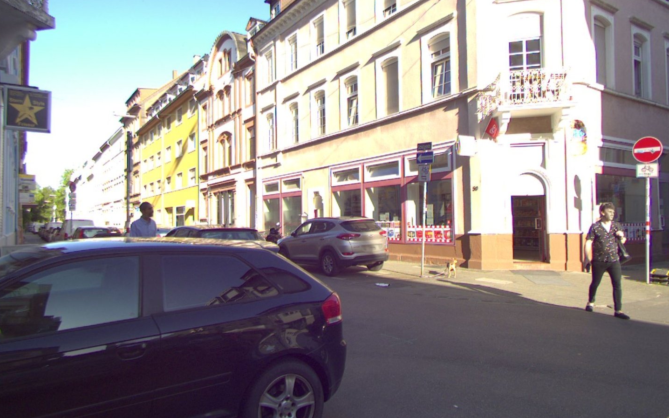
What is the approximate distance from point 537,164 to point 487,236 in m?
2.40

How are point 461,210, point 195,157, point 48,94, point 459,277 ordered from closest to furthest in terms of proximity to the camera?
point 48,94, point 459,277, point 461,210, point 195,157

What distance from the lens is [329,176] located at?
20.3m

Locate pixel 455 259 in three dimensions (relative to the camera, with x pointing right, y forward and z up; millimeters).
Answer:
(3169, 12588, -1283)

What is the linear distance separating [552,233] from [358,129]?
8.09m

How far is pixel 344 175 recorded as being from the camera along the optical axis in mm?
21091

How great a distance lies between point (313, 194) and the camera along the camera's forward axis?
21429 millimetres

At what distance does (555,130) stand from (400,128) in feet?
16.3

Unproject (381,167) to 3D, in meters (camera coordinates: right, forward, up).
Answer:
(2.08, 20.98, 1.79)

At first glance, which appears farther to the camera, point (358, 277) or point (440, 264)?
point (440, 264)

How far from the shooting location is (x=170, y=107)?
40346 millimetres

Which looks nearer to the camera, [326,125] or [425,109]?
[425,109]

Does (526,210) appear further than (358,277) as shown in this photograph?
Yes

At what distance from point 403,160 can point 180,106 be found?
28.4 m

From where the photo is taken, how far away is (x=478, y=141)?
13.9 metres

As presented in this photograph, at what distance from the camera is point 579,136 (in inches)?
528

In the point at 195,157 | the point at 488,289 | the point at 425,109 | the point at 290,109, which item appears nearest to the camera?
the point at 488,289

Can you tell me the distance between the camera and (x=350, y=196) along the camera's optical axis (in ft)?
69.6

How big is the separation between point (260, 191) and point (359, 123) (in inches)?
362

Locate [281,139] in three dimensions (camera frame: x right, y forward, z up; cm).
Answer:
(-274, 2370, 344)

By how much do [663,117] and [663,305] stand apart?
34.3 feet

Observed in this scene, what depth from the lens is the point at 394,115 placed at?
16.9 metres

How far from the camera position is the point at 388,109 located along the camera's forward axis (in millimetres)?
17485
